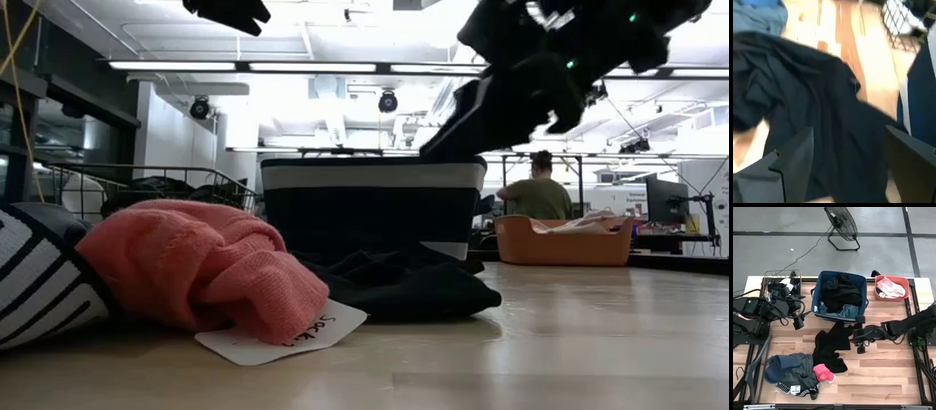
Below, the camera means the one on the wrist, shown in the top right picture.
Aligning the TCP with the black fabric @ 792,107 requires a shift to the left.
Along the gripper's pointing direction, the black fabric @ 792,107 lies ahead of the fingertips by 0.110 m.
